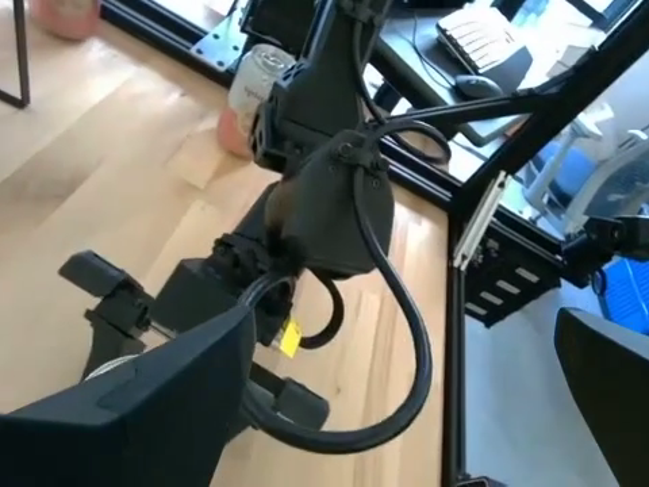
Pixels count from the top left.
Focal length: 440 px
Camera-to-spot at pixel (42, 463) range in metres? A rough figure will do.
0.05
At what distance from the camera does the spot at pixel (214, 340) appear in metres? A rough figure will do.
0.09
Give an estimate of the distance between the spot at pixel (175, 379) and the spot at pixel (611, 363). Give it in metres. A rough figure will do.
0.08
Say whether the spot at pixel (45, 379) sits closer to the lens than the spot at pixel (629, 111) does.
yep
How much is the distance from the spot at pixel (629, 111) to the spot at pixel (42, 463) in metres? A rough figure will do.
3.87
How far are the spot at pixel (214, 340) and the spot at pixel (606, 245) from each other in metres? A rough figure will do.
0.73
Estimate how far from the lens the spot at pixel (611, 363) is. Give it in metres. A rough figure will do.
0.08
